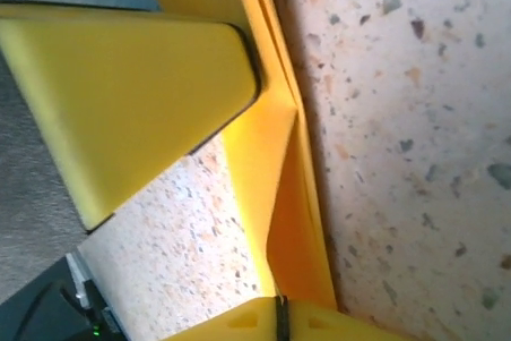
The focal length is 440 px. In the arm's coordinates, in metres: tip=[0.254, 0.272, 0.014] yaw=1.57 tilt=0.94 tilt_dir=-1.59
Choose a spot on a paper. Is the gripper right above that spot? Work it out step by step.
Paper: at (293, 210)
Spot straight below the gripper: (318, 303)
Offset right in the image ~ -0.003 m
Offset up in the image ~ 0.025 m
Image right, in the arm's axes = (cos(yaw), sin(yaw)) = (cos(1.57), sin(1.57)) = (0.001, 1.000)
Image up, in the arm's axes = (-sin(yaw), cos(yaw)) = (-1.000, 0.001)
Move = offset right * image right + offset up * image up = -0.003 * (0.001, 1.000) + 0.025 * (-1.000, 0.001) = (-0.025, -0.003) m
Goal = tip + move = (0.254, 0.272) + (-0.025, -0.003) = (0.229, 0.269) m
Length of the move = sqrt((-0.025)**2 + (-0.003)**2) = 0.025 m
Lined up (within 0.02 m)? 0.025 >= 0.02, so no
